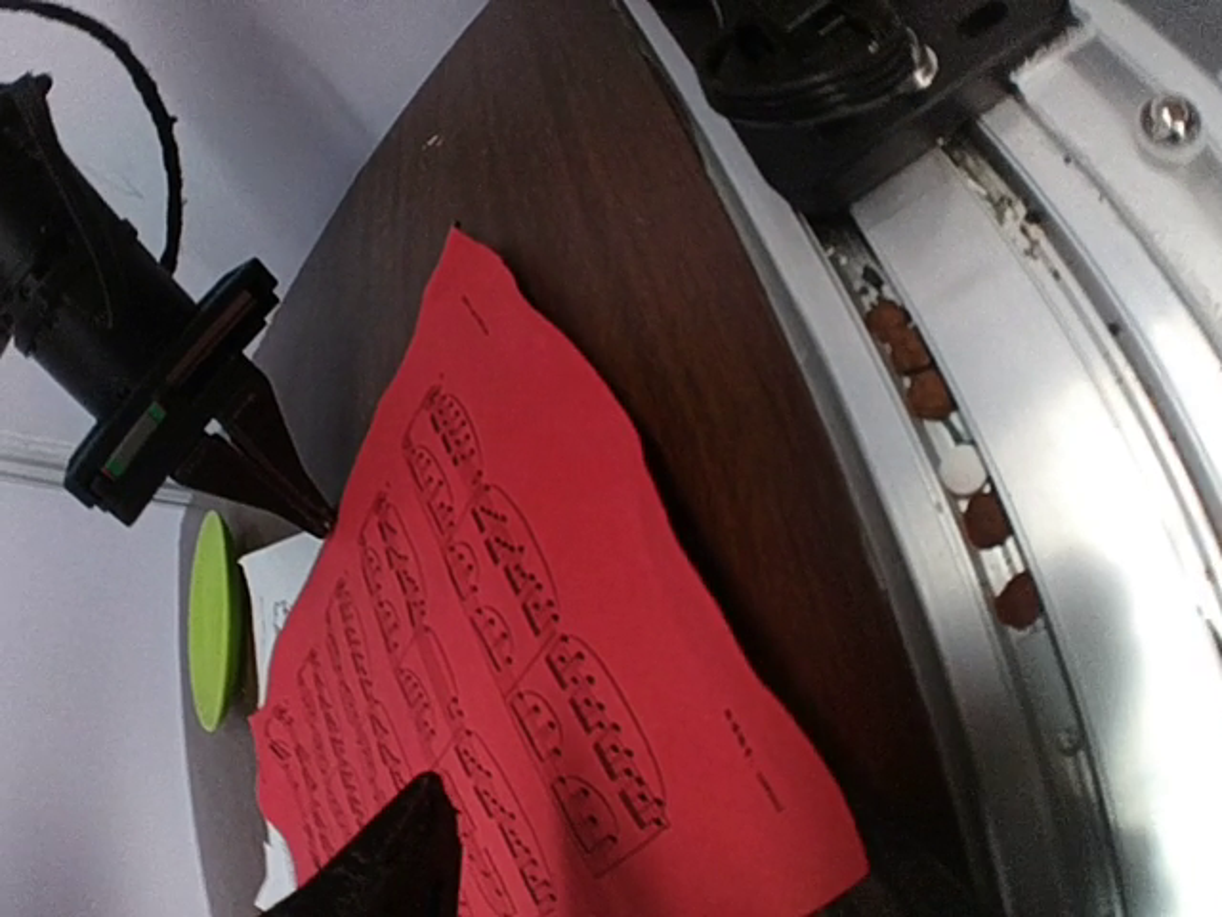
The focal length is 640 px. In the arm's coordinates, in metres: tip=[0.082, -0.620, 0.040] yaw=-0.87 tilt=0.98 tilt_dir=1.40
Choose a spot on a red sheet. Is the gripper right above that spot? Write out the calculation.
Red sheet: pixel (506, 629)
Where the gripper would land: (715, 790)
Gap right in the picture ~ -0.061 m
Gap up in the picture ~ 0.032 m
Picture right, in the arm's axes = (cos(yaw), sin(yaw)) = (cos(-0.87), sin(-0.87)) = (0.645, -0.764)
Picture up, in the arm's axes = (-sin(yaw), cos(yaw)) = (0.764, 0.645)
Move = gap right * picture right + gap up * picture up = -0.061 * (0.645, -0.764) + 0.032 * (0.764, 0.645) = (-0.015, 0.067) m
New position = tip + move = (0.082, -0.620) + (-0.015, 0.067) = (0.067, -0.553) m
Distance to move = sqrt((-0.015)**2 + 0.067**2) = 0.069 m
Lined up (within 0.02 m)? 0.069 >= 0.02, so no
